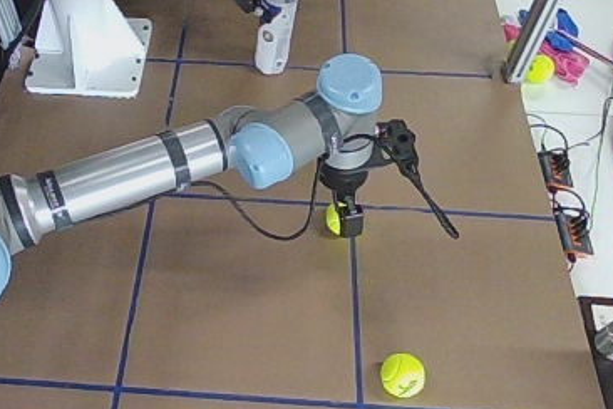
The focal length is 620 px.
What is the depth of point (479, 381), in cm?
103.1
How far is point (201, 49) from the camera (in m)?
1.503
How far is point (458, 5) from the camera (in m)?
1.616
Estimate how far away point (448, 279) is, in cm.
114.5
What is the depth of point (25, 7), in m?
1.387
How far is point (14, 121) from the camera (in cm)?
136.1
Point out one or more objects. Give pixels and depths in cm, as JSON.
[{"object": "pink cloth", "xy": [571, 66], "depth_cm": 160.2}, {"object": "aluminium frame post", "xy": [543, 12], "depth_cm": 128.2}, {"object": "blue cloth", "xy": [566, 25], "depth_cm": 170.1}]
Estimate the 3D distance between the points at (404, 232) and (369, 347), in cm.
25.9
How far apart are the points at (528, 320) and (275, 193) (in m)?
0.522
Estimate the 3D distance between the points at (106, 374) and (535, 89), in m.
1.258
